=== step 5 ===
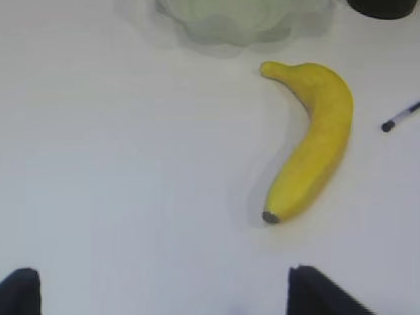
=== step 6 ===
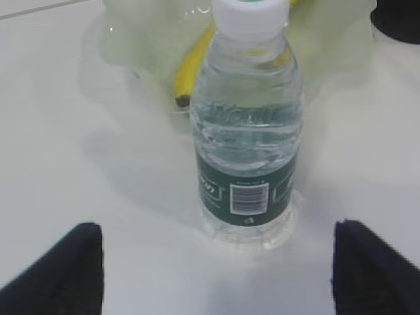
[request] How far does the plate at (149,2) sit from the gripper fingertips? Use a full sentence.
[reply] The separation between the fingertips and the plate at (149,2) measures 34.1 cm.
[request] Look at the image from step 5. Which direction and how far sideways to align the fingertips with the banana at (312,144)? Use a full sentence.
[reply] The lateral offset of the banana at (312,144) from the gripper fingertips is 12.6 cm right.
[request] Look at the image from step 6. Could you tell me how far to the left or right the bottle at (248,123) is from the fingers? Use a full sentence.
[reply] The left/right displacement of the bottle at (248,123) relative to the tool tip is 1.6 cm right.
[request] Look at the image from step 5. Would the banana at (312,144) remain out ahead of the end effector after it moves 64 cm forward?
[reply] No
